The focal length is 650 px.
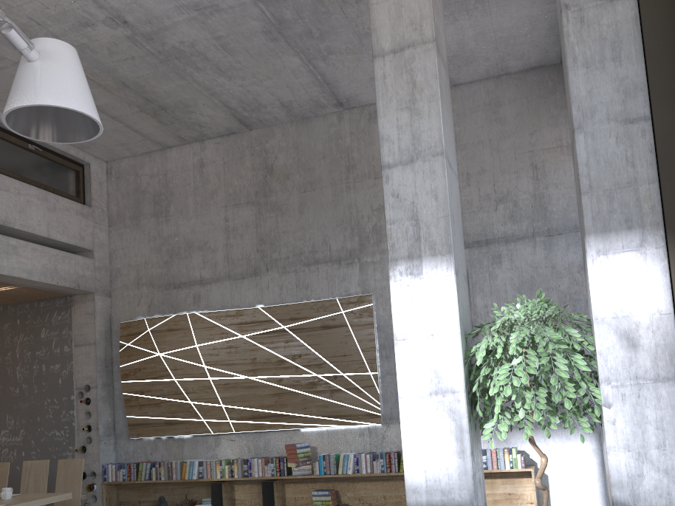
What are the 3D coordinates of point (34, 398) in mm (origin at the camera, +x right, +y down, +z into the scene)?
(-4055, 1941, 8546)

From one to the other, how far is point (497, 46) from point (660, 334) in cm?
436

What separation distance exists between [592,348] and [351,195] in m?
4.67

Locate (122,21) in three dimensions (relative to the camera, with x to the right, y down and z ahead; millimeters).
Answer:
(-1919, -2045, 6158)

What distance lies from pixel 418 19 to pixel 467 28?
8.41 feet

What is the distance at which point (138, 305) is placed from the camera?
8646mm

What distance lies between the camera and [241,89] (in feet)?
24.6

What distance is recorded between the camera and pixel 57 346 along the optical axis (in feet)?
28.1

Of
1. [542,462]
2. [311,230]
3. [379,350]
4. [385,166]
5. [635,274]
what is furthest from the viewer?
[311,230]

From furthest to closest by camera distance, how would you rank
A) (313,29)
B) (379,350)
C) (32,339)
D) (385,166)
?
(32,339) → (379,350) → (313,29) → (385,166)

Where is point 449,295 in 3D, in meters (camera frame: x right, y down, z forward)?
(0.67, 0.25, 3.85)

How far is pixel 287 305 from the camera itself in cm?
787

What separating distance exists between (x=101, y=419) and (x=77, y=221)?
2.57 meters

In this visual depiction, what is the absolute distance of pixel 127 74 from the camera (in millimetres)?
7049

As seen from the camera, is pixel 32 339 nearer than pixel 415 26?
No

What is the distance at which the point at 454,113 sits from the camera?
7678mm

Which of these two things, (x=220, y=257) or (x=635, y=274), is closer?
(x=635, y=274)

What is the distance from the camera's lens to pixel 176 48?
21.7ft

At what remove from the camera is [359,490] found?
7167 mm

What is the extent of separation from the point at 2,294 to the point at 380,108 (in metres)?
6.24

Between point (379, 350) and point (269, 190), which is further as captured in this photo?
point (269, 190)

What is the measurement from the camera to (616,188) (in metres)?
3.66

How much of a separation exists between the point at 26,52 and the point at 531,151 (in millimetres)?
5484
